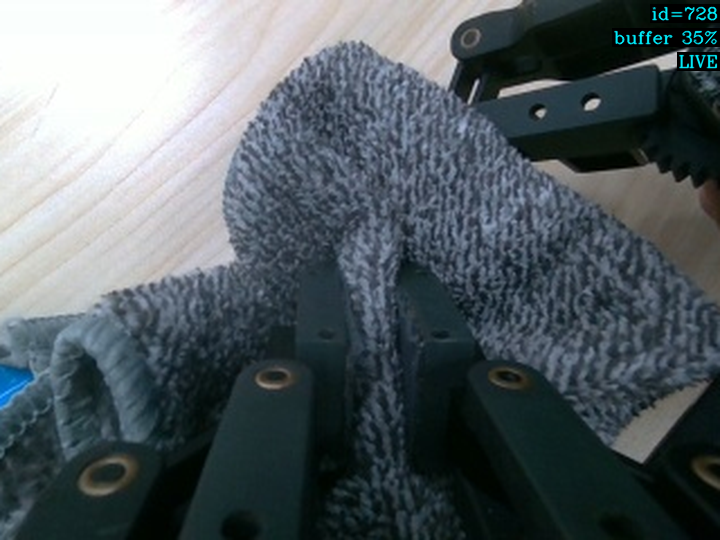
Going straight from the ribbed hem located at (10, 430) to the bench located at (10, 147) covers 0.13 m.
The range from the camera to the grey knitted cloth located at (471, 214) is 0.09 m.
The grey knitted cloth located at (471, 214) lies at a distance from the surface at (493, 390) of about 0.03 m.
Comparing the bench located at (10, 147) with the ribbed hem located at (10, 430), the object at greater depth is the bench.
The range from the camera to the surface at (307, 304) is 0.08 m.
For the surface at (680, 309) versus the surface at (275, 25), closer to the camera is the surface at (680, 309).
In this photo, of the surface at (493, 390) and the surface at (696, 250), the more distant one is the surface at (696, 250).
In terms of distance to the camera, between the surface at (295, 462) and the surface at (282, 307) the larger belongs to the surface at (282, 307).
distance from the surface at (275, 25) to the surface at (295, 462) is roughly 0.19 m
